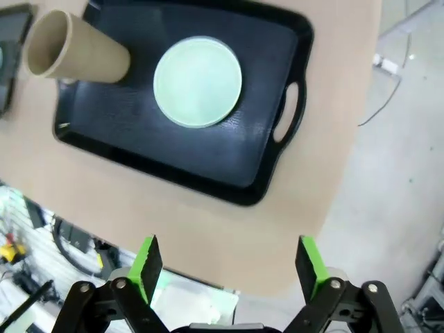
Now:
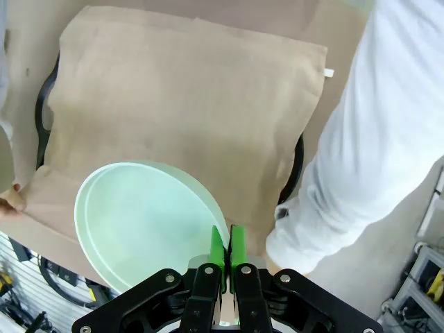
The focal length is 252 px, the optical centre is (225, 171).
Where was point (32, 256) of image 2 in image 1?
[47, 222]
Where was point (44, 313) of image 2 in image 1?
[52, 281]
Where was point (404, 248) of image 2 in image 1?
[428, 245]
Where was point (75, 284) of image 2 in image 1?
[85, 252]
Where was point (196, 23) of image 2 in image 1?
out of view
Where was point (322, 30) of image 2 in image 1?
out of view
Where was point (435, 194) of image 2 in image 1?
out of view
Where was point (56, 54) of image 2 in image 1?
hidden
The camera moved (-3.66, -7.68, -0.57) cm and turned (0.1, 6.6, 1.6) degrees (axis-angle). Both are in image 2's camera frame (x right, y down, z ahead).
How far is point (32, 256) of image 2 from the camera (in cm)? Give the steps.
Same point in image 1: (47, 222)
Lens distortion: too large to triangulate
Depth ≈ 56.5 cm
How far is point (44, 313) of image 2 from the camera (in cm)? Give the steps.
Same point in image 1: (52, 281)
Lens distortion: too large to triangulate
Depth ≈ 52.8 cm
